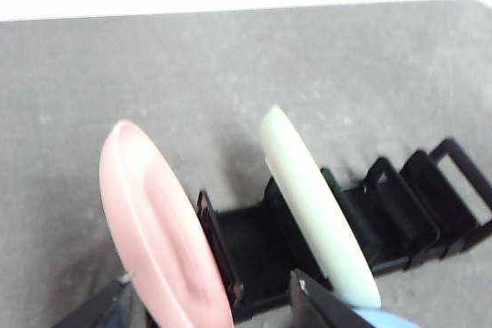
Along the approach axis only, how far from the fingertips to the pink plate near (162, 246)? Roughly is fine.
About 0.22 m along the axis.
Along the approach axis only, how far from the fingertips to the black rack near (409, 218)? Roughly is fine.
About 0.31 m along the axis.
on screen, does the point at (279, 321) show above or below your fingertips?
In the 2D image, the point at (279, 321) is below the fingertips.
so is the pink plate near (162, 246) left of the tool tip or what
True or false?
True.
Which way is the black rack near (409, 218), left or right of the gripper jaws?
Right, no doubt.
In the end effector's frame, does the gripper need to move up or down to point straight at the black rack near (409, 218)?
For pointing at the black rack near (409, 218), the required vertical shift in the tool frame is down.
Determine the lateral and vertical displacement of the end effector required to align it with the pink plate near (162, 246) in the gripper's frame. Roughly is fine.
Move 0.05 m to the left and 0.11 m down.
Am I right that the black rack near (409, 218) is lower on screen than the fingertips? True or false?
False.
